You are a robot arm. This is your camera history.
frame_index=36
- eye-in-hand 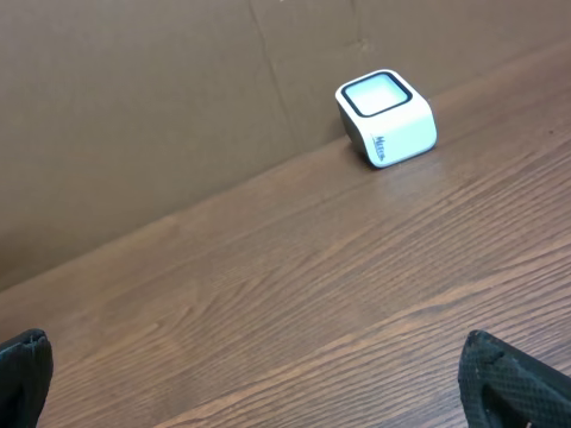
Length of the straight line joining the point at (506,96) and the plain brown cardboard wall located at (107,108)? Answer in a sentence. A string stretched from the point at (506,96) to the plain brown cardboard wall located at (107,108) would measure 56.9 cm.
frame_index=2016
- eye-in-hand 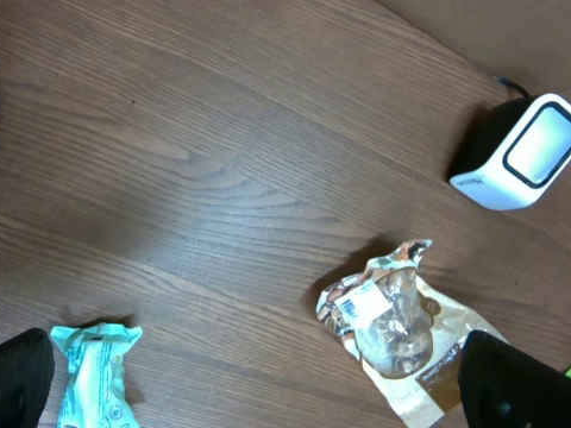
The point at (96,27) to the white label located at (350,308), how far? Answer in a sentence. The Euclidean distance from the point at (96,27) to the white label located at (350,308) measures 38.7 cm.
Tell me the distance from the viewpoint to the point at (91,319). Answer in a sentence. The camera depth at the point at (91,319) is 36.0 cm.
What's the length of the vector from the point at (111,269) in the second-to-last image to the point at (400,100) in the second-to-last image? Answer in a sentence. Going straight from the point at (111,269) in the second-to-last image to the point at (400,100) in the second-to-last image covers 45.3 cm.
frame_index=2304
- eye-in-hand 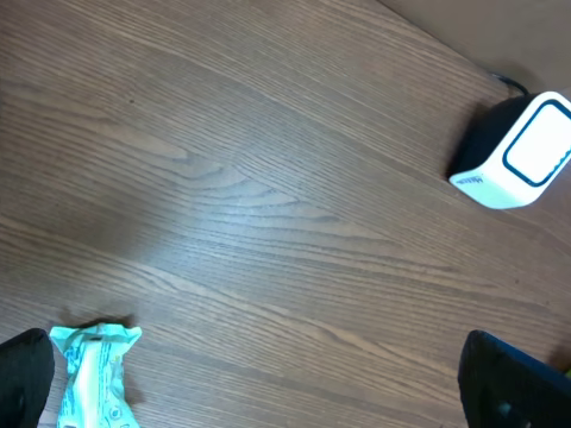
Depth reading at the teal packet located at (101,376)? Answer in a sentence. In this image, the depth of the teal packet located at (101,376) is roughly 32.3 cm.
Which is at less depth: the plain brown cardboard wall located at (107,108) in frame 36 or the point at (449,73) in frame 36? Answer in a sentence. From the camera's viewpoint, the closer of the plain brown cardboard wall located at (107,108) in frame 36 and the point at (449,73) in frame 36 is the plain brown cardboard wall located at (107,108) in frame 36.
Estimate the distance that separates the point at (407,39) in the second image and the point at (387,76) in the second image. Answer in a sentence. The point at (387,76) in the second image lies at a distance from the point at (407,39) in the second image of about 5.5 cm.
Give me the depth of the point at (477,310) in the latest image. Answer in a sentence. Measured from the camera, the point at (477,310) in the latest image is 54.1 cm away.
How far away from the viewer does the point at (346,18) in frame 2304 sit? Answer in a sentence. Seen from the camera, the point at (346,18) in frame 2304 lies at a depth of 45.2 cm.
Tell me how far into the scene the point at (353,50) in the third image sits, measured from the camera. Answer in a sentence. The point at (353,50) in the third image has a depth from the camera of 45.7 cm.
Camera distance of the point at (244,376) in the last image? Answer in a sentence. The range from the camera to the point at (244,376) in the last image is 42.1 cm.
